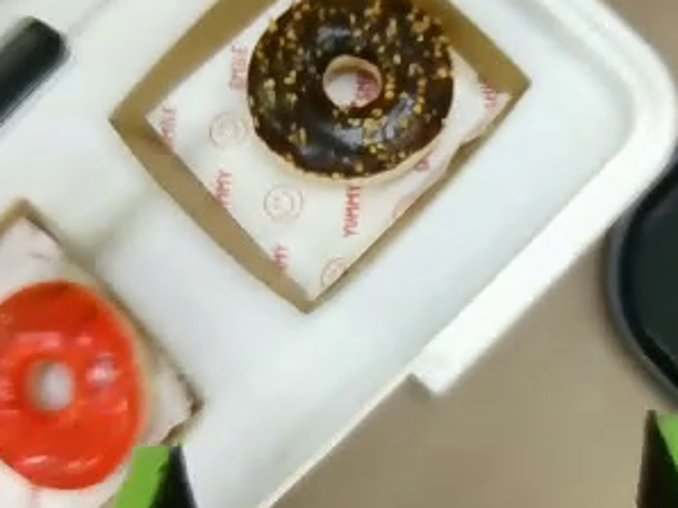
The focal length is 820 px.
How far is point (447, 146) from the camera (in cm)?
37.3
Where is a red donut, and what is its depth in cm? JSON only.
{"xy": [55, 329], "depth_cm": 33.6}
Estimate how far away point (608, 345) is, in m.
0.370
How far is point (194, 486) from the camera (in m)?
0.365
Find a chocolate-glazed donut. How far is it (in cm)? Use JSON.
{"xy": [378, 30], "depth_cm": 35.3}
